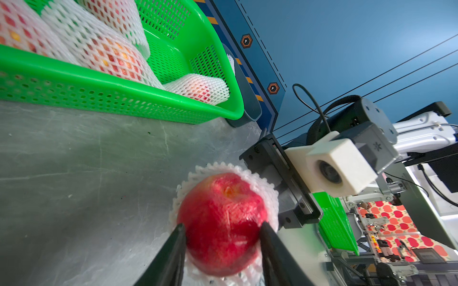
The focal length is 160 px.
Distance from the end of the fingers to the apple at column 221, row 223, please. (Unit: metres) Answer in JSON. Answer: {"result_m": 0.016}
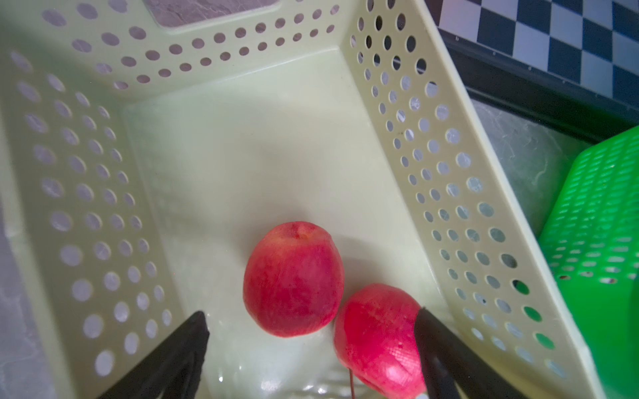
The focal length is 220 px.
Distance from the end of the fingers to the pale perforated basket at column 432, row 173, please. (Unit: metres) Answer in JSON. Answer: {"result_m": 0.122}
